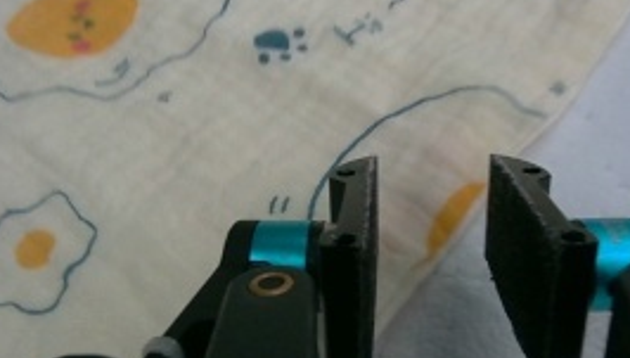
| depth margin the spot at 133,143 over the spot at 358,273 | 7 centimetres |
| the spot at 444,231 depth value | 12 centimetres |
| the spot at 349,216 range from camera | 8 centimetres |
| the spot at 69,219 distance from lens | 13 centimetres |
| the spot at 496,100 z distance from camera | 13 centimetres |
